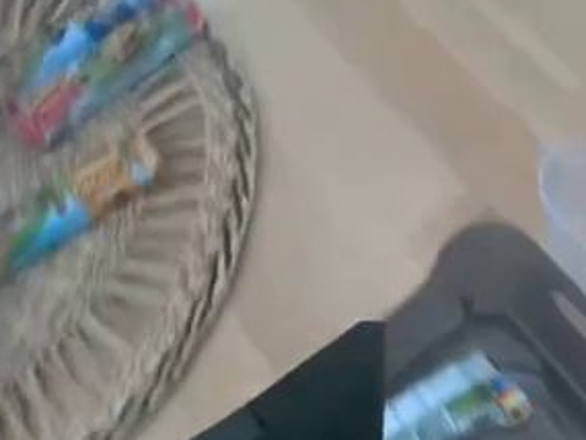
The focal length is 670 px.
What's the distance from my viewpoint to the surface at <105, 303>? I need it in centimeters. 38.2 centimeters or so.
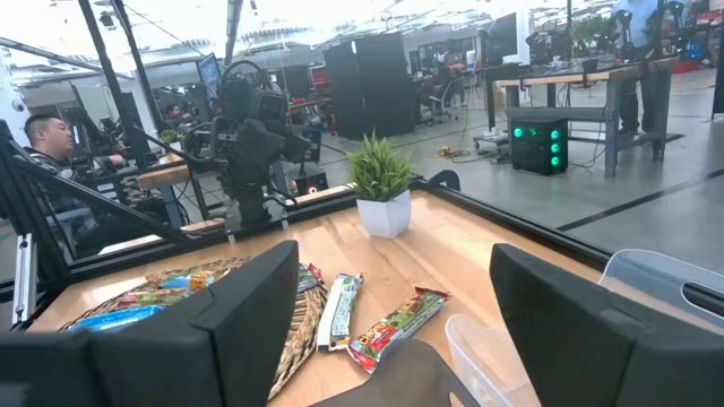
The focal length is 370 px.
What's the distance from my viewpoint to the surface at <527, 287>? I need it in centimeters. 8.6 centimeters or so.
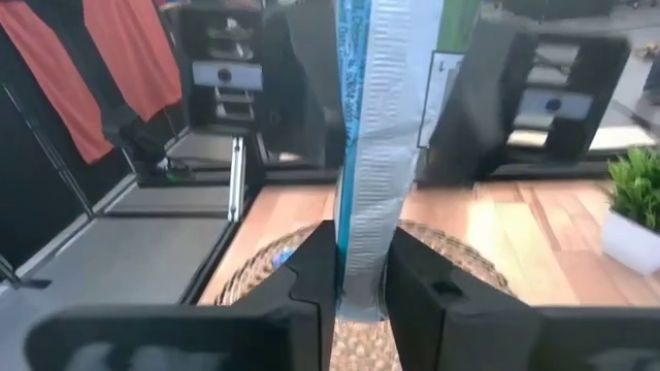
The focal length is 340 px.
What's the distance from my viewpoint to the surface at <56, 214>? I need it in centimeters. 194.4 centimeters or so.
